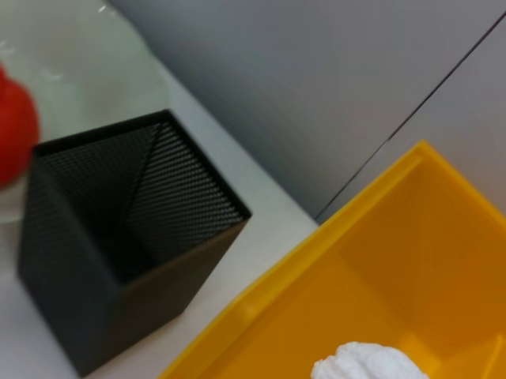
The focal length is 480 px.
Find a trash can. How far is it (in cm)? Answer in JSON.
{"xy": [379, 300], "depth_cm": 36.9}
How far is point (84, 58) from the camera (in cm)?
35.8
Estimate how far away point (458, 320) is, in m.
0.343
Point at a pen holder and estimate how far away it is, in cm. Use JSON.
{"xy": [119, 253], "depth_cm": 30.0}
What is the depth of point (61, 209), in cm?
19.5
